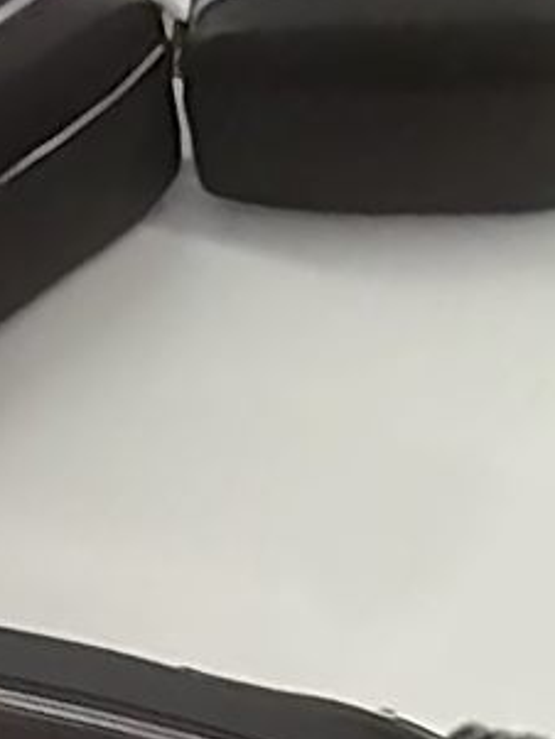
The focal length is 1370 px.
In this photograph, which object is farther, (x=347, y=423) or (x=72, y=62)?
(x=347, y=423)

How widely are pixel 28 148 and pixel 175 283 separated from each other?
0.110 metres

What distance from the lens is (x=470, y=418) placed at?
630 mm

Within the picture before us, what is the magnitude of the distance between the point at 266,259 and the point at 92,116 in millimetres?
120

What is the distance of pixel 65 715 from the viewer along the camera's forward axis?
427 millimetres

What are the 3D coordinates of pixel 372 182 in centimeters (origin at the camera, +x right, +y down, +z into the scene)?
(4.5, -8.7, 65.6)

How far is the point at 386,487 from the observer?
2.045 ft

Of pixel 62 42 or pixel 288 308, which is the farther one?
pixel 288 308

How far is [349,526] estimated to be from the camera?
0.618m

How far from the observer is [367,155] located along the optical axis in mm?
645

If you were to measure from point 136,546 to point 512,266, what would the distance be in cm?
22.2

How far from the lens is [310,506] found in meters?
0.623

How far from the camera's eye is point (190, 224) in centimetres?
66.6

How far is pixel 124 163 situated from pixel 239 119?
55 millimetres

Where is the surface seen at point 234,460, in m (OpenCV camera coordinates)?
(-0.020, 0.042, 0.630)

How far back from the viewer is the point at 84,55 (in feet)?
1.887

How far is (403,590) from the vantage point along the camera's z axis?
60.1cm

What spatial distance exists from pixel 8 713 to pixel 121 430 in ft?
0.722

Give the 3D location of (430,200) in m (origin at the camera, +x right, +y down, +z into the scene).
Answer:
(0.073, -0.080, 0.664)

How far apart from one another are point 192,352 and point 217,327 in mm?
17
